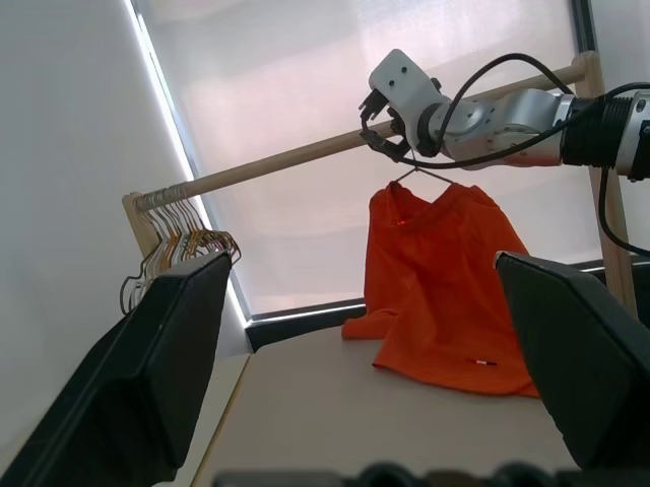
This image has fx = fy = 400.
How far away from the viewer does the bright orange fabric shorts seen at x=439, y=284 sit? About 0.605m.
what depth is the wooden rail seen at x=304, y=157 at About 0.670m.
Compute the norm of the vector from the spot at x=557, y=296 to the wooden rail seen at x=304, y=157. About 0.617m.
How far from the camera would you say the spot at x=371, y=327 is? About 0.617m.
Could you estimate how far the spot at x=170, y=320 is from the camera? About 0.069m.
Distance of the spot at x=346, y=330 from camera < 1m? Reply YES or NO. YES.
Need the closer of the spot at x=219, y=186 and the spot at x=557, y=296 to the camera. The spot at x=557, y=296.
Depth-wise, the spot at x=127, y=464 or the spot at x=527, y=268: which comes first? The spot at x=127, y=464.
